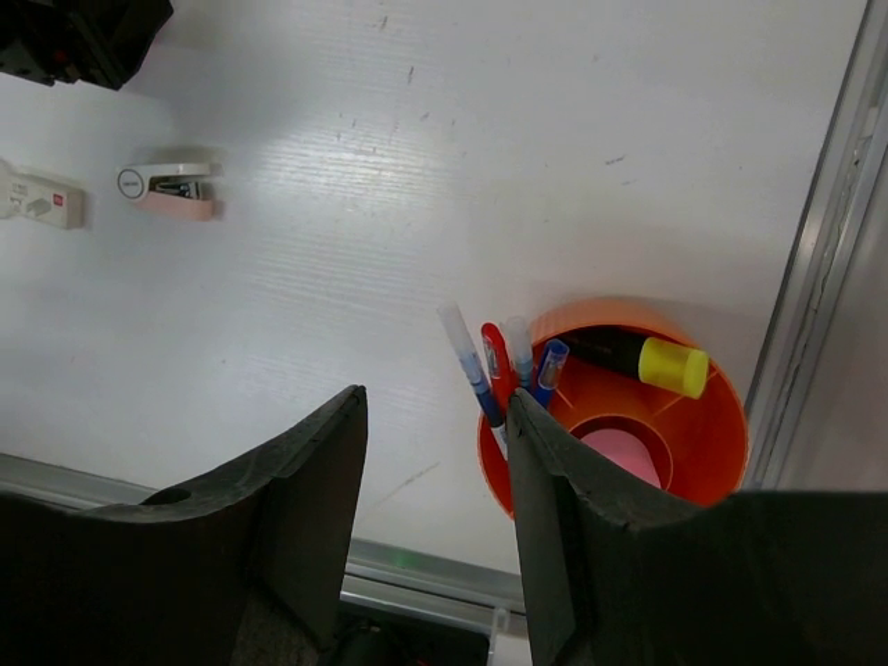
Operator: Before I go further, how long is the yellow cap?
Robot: 36 mm.
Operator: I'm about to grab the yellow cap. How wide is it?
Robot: 25 mm.
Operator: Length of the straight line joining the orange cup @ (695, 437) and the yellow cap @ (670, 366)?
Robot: 87 mm.
